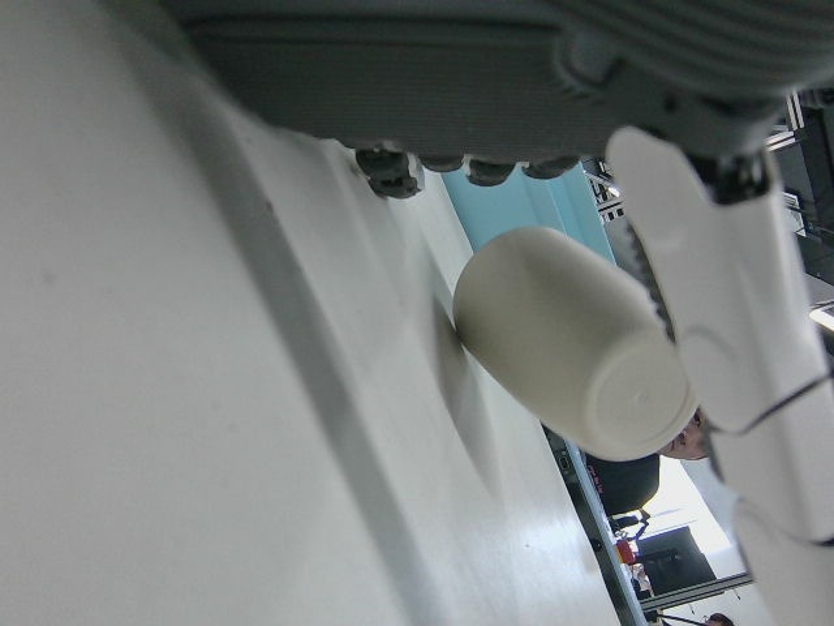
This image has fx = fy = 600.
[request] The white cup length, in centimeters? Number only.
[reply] 11.3
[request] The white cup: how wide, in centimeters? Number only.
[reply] 6.6
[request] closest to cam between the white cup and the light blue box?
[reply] white cup
